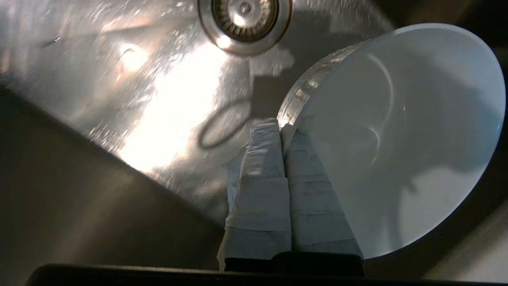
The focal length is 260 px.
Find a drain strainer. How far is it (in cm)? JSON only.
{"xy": [244, 23], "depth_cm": 32.1}
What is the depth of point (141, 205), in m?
0.350
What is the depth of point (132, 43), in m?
0.326
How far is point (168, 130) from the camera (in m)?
0.352
